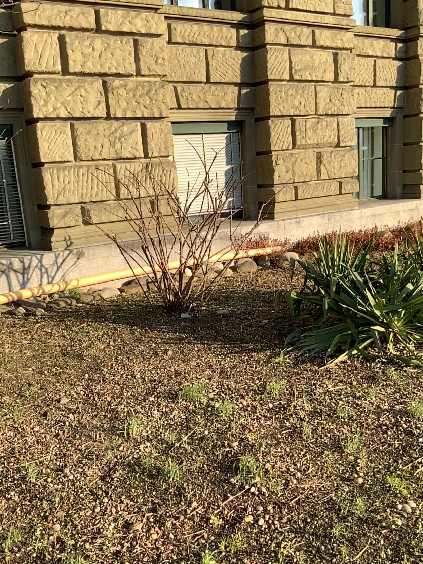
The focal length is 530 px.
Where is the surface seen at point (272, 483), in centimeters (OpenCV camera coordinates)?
(28, 94, 249)

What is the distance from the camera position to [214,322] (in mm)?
4818

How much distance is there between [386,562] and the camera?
6.53 ft

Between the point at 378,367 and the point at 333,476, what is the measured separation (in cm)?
130

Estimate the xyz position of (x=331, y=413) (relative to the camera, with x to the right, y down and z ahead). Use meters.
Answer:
(0.69, 0.76, 3.12)

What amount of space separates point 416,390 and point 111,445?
1865 millimetres

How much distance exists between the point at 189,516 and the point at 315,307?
2545mm

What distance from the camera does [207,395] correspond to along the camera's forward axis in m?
3.41

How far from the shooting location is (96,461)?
2723 millimetres

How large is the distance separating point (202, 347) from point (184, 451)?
1.50 meters

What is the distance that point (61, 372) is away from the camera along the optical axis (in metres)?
3.82

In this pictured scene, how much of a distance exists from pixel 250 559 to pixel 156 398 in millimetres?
1492

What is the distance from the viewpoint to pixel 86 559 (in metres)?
2.05

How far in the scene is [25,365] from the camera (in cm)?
391

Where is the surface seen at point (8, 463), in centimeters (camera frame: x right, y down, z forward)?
(-103, 92, 269)

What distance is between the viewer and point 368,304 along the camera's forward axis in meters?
4.19

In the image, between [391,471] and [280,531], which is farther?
[391,471]

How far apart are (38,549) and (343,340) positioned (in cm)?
268

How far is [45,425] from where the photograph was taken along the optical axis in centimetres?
307
